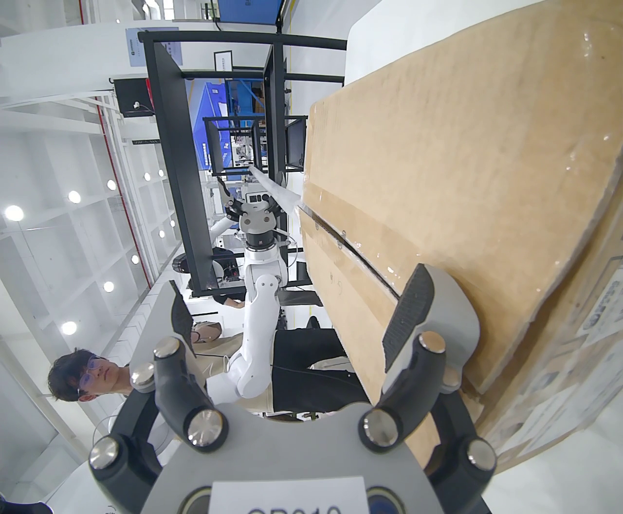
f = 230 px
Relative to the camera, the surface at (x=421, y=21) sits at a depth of 0.286 m.
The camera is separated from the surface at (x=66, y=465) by 2.777 m.
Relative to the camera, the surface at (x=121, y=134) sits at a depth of 4.408 m.
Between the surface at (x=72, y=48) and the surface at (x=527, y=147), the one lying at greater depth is the surface at (x=72, y=48).
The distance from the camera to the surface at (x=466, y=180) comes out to 0.086 m.
